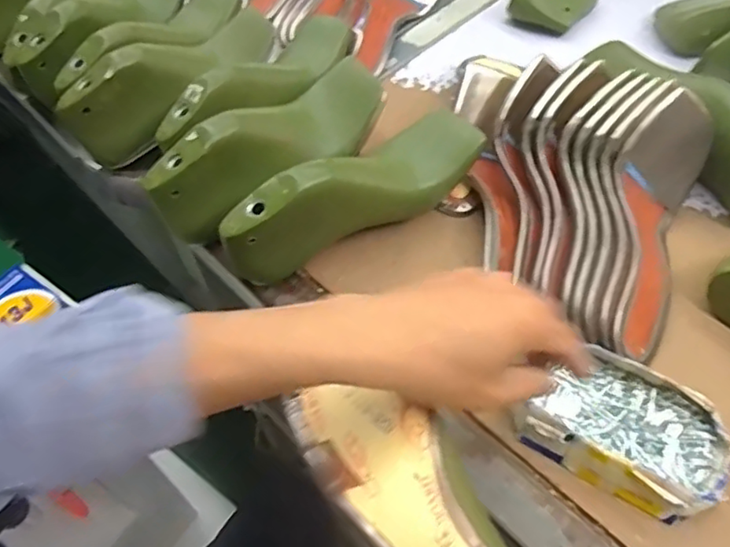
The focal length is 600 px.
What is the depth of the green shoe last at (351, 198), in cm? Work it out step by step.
Endpoints: (224, 253), (481, 132)
Real size: about 23.6 cm
Apparent size = sqrt((481 - 224)^2 + (253 - 132)^2) = 284 px
Distance from the camera = focal length * real size / apparent size = 600 * 23.6 / 284 = 49.9 cm
